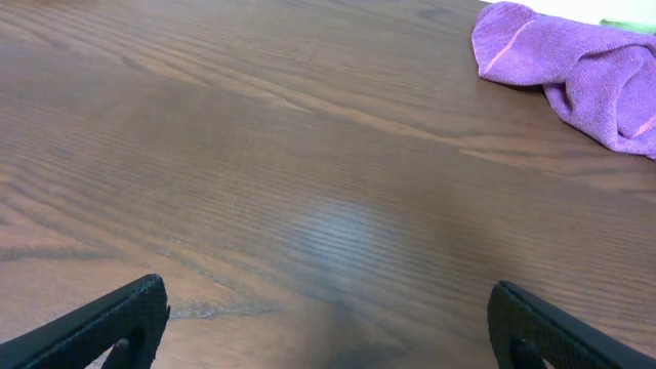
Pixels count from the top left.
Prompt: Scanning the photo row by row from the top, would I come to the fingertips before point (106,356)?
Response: Yes.

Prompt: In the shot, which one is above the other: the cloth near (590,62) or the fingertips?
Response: The cloth near (590,62).

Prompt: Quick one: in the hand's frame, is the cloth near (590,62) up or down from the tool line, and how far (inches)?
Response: Up by 1.8in.

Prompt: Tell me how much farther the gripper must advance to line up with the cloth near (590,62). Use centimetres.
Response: 26.2cm.

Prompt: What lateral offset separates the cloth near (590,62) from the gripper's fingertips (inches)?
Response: Right by 9.8in.

